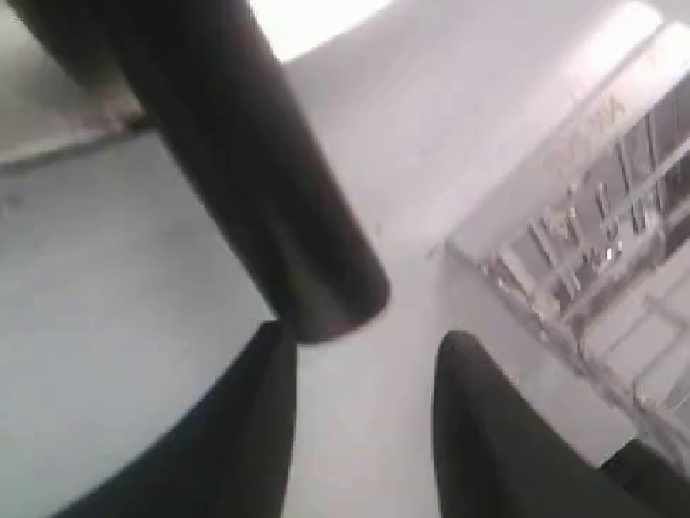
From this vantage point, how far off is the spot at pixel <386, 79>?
around 15.4 centimeters
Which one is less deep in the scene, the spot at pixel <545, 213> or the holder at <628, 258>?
the spot at pixel <545, 213>
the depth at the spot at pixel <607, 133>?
around 22.8 centimeters
